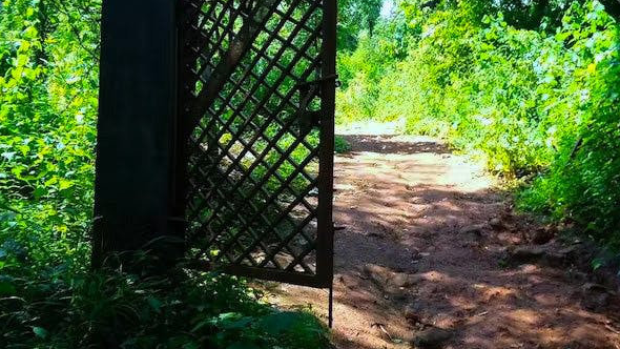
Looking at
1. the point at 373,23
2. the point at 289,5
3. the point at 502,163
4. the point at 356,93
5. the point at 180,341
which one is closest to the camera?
the point at 180,341

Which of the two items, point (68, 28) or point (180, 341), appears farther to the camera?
point (68, 28)

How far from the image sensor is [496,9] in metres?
12.6

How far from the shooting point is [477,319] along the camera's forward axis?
4061 mm

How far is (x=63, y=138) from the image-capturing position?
198 inches

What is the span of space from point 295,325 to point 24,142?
9.10ft

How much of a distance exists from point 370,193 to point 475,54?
4295mm

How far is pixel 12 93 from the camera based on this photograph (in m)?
5.53

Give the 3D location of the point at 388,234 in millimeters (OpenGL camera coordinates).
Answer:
(723, -545, -6090)

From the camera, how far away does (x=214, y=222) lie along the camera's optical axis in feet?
13.1

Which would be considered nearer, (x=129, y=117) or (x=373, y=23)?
(x=129, y=117)

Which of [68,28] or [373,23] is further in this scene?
[373,23]

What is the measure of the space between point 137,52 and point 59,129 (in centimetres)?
180

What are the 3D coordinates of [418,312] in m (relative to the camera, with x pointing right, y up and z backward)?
(0.72, -0.90, -4.40)

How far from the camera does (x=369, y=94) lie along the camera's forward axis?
23336mm

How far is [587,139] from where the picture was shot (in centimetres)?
506

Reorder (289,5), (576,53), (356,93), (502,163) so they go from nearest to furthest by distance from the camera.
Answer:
(289,5) → (576,53) → (502,163) → (356,93)

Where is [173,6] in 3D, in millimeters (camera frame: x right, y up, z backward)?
(-771, 965, -3878)

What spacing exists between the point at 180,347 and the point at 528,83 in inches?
233

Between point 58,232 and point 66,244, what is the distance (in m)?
0.22

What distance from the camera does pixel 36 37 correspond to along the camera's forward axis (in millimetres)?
6741

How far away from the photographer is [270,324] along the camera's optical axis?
2589mm

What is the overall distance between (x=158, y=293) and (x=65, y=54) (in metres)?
4.65
